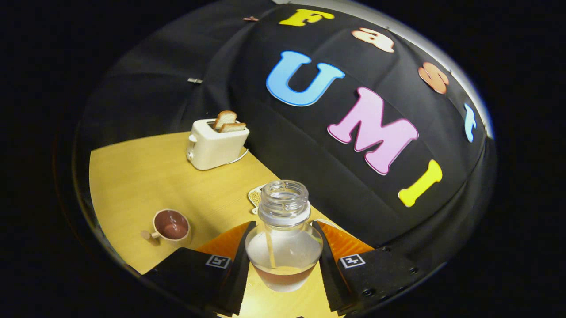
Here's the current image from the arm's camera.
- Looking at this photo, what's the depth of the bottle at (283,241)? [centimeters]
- I'd estimate 8.8 cm.
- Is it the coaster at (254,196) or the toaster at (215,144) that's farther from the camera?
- the coaster
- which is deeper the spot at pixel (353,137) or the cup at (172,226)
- I'd go with the spot at pixel (353,137).
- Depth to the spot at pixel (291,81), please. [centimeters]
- Estimated at 56.8 cm.
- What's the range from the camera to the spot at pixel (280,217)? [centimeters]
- Roughly 8.5 cm from the viewpoint.
